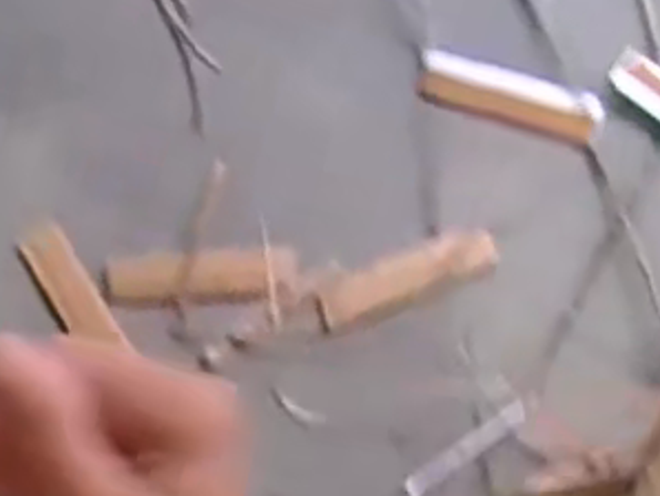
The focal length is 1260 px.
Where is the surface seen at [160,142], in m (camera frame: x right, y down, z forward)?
(-0.159, -0.098, 1.201)

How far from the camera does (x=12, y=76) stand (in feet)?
3.933

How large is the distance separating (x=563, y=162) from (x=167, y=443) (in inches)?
37.34

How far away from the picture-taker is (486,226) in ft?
3.938

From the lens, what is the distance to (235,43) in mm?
1238

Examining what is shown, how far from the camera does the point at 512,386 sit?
3.822ft

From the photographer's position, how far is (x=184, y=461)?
32.1cm

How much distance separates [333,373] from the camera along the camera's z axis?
1.160 metres

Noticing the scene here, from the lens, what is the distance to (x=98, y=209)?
117.3 cm

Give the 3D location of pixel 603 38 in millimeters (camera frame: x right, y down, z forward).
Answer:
(267, -202, 1251)

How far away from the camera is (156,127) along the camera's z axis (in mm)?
1204

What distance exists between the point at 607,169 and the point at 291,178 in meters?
0.303

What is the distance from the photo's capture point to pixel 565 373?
116.8cm

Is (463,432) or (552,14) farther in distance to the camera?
(552,14)

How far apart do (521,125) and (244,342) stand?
0.340 meters

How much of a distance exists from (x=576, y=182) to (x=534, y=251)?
8.0 cm

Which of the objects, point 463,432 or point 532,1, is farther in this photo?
point 532,1

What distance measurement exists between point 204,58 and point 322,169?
156mm

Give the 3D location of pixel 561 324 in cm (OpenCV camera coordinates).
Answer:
(21.8, 7.2, 118.2)

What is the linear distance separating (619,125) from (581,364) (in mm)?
241
